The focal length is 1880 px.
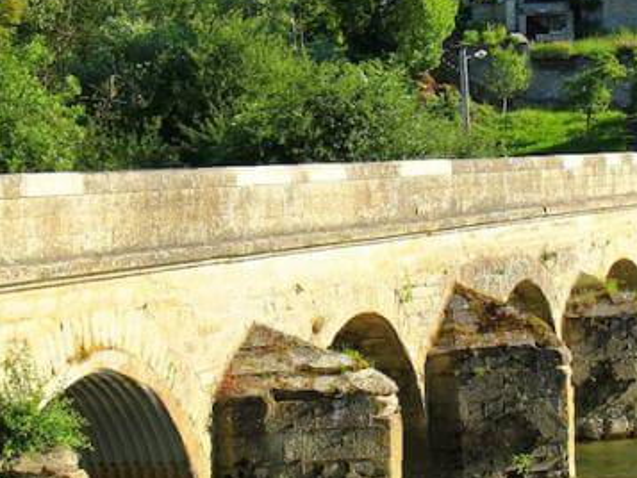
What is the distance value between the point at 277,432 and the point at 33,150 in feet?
38.1

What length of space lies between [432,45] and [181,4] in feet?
58.9

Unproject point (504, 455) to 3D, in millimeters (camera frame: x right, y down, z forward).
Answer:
(1889, 2207, 19130)

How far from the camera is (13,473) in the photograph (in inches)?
424

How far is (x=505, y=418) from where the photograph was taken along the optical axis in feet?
62.7

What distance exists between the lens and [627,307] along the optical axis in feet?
76.6

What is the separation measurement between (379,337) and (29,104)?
8854 millimetres

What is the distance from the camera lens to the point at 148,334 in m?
13.9

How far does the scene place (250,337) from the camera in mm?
15485

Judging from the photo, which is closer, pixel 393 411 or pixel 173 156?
pixel 393 411

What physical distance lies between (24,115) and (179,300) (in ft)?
38.4

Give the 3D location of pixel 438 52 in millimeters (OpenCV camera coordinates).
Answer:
(3509, -5476, 55710)

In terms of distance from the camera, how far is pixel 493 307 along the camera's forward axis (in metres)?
19.8

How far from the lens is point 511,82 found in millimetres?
59201

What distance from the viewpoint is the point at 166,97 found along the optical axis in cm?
3037

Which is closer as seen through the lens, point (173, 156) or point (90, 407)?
point (90, 407)

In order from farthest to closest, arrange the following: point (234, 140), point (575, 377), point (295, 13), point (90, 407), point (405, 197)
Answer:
point (295, 13), point (234, 140), point (575, 377), point (405, 197), point (90, 407)

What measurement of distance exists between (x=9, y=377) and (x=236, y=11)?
816 inches

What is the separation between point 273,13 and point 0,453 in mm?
30111

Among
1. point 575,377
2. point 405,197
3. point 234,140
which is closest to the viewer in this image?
point 405,197

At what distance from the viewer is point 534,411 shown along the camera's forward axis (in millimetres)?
19080

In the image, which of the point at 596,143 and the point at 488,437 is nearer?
the point at 488,437

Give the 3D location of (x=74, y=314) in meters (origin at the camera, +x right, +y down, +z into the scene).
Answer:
(-1.68, 0.52, 12.88)
